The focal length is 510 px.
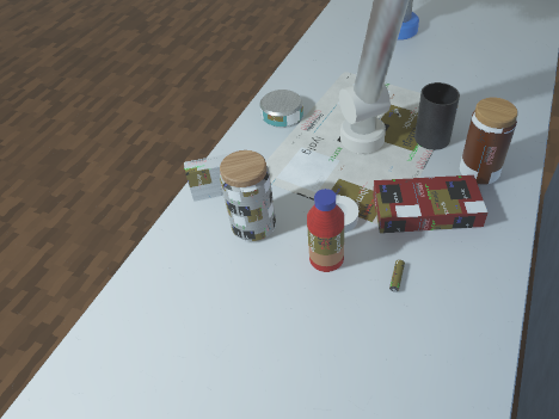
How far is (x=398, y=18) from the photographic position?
710mm

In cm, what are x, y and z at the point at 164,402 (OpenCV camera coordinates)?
(-14.1, 24.2, 67.7)

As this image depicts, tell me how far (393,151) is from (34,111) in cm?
193.4

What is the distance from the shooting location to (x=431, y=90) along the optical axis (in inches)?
36.07

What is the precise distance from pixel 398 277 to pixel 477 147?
0.26 m

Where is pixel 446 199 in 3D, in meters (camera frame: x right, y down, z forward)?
(0.272, -0.016, 0.808)

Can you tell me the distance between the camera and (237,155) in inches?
30.16

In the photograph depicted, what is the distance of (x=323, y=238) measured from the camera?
72.1cm

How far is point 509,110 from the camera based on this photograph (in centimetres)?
78.2

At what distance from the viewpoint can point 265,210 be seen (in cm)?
78.9

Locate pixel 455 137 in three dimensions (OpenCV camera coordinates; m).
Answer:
(0.342, -0.139, 0.959)

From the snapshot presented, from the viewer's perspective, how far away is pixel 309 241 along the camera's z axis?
2.464 feet

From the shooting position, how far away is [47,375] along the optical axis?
719mm

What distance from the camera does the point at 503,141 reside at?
79.3 centimetres
